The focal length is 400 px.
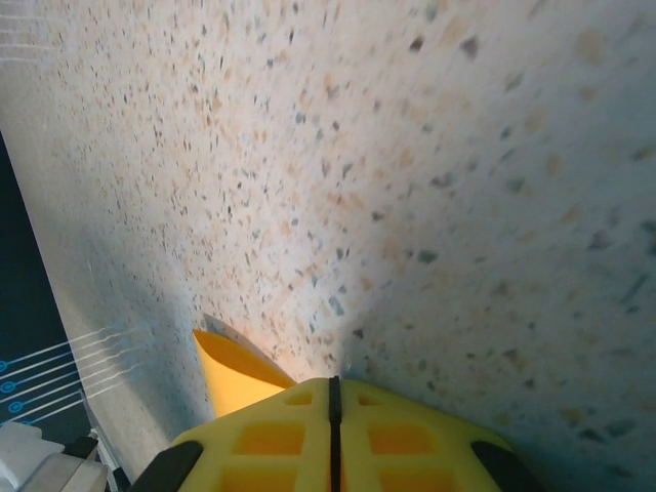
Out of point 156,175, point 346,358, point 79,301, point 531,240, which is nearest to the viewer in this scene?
point 531,240

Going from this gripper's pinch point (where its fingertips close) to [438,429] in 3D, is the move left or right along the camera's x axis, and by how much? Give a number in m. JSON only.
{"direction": "right", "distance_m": 0.016}

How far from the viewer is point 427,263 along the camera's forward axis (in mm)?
67

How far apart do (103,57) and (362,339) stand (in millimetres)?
152

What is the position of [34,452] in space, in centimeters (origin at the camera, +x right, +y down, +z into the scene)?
(-11.6, 7.9, 15.6)

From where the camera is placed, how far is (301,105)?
0.08m

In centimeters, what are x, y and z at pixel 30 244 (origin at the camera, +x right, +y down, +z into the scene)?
(-42.9, -0.8, 56.9)

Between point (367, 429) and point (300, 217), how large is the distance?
0.148 ft

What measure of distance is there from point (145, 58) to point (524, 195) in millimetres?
125

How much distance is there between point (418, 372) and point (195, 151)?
89 millimetres

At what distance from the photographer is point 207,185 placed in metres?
0.12

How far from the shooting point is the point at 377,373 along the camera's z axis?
0.08 metres

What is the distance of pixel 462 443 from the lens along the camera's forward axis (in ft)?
0.20

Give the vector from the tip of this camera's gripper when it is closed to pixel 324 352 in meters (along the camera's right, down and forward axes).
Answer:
(-0.003, -0.010, 0.004)

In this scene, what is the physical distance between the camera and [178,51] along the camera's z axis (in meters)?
0.11

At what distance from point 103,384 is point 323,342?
0.43 meters

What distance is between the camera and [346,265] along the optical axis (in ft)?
0.27

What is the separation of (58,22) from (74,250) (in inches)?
7.93

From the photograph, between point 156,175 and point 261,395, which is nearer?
point 261,395

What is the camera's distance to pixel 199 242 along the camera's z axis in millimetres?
134

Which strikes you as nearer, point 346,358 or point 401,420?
point 401,420

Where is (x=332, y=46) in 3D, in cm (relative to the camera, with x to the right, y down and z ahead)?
(0.1, -3.5, 6.9)

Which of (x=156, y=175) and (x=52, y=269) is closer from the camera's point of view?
(x=156, y=175)

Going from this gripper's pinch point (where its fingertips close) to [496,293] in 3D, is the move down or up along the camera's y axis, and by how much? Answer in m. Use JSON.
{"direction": "up", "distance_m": 0.028}

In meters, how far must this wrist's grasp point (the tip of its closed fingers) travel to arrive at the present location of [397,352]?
0.02

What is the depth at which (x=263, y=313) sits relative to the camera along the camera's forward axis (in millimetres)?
114

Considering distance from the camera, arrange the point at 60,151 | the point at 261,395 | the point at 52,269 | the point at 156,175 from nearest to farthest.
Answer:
the point at 261,395
the point at 156,175
the point at 60,151
the point at 52,269
